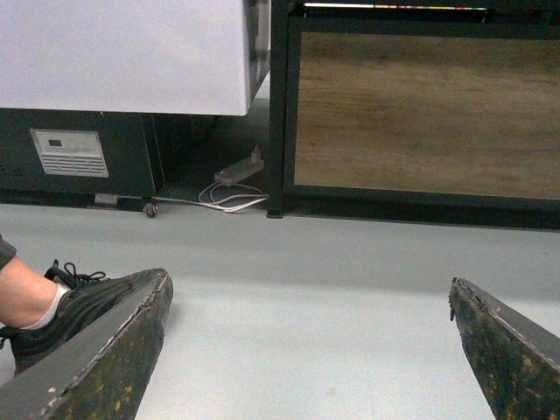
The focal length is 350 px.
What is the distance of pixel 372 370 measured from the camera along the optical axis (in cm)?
65.9

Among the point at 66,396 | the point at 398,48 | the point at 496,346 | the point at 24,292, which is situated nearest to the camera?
the point at 66,396

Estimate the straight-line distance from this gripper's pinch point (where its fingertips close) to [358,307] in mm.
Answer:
730

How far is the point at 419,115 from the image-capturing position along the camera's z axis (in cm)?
87.8

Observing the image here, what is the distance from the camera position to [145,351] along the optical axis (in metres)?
0.084

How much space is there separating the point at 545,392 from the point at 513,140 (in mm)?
1023

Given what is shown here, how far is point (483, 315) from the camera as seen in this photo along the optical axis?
3.30 inches

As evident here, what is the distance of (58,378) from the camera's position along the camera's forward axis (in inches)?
2.39

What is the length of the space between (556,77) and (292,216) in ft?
2.433

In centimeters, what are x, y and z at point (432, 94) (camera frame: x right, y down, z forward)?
(37.6, -29.3, 84.9)

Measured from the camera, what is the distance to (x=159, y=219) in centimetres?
105.6

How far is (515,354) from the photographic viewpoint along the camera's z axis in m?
0.075

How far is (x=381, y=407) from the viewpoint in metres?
0.600

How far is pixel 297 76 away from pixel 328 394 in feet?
2.276

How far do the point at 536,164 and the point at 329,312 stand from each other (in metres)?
0.698

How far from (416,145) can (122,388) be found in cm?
96.0

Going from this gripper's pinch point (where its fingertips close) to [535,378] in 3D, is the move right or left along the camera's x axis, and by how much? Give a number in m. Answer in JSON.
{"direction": "right", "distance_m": 0.043}

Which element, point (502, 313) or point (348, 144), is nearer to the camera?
point (502, 313)

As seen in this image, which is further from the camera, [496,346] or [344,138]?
[344,138]

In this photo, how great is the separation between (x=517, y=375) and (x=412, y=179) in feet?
3.167

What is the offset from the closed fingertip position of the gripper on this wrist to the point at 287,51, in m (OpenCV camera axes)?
(0.010, -0.405, 0.721)

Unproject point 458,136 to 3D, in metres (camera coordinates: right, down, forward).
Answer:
(0.464, -0.201, 0.900)

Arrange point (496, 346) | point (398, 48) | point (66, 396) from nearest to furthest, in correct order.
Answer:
point (66, 396)
point (496, 346)
point (398, 48)

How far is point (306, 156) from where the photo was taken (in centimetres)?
95.7

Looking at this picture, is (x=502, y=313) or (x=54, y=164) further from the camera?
(x=54, y=164)

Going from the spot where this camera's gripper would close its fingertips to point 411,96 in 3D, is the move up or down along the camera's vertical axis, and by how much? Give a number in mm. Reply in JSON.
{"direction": "up", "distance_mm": 309}

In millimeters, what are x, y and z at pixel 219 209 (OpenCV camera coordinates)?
(-187, -12, 1087)
